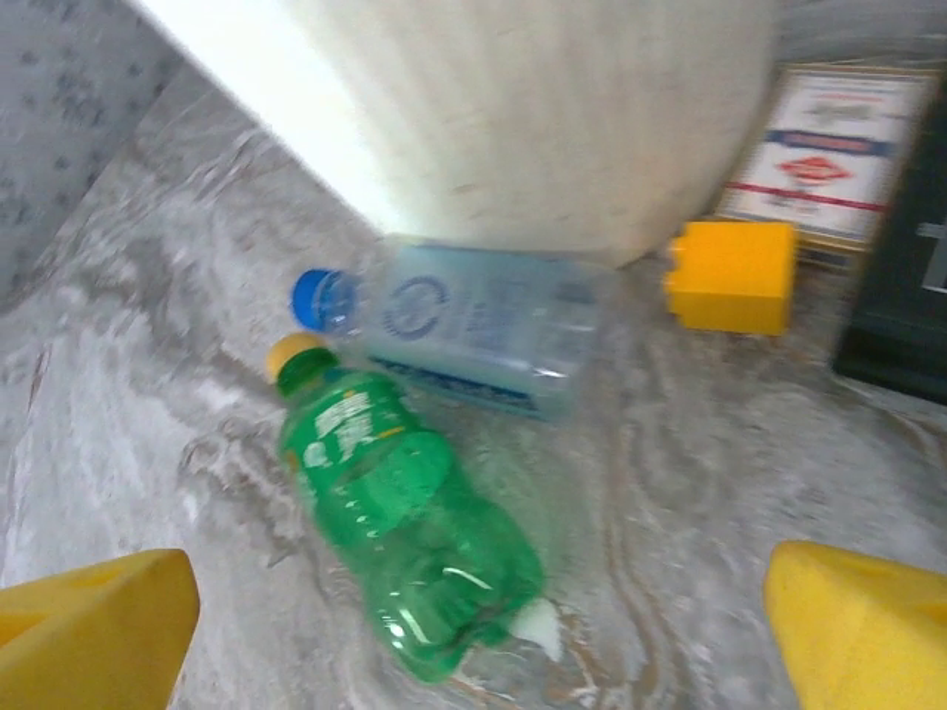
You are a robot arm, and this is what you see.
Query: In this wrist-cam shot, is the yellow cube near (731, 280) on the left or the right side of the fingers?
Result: right
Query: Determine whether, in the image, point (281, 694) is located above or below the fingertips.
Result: below
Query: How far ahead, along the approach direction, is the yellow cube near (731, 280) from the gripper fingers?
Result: 0.133 metres
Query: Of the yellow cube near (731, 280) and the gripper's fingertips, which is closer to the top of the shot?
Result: the yellow cube near (731, 280)
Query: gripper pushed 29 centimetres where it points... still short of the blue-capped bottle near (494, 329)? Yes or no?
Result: no
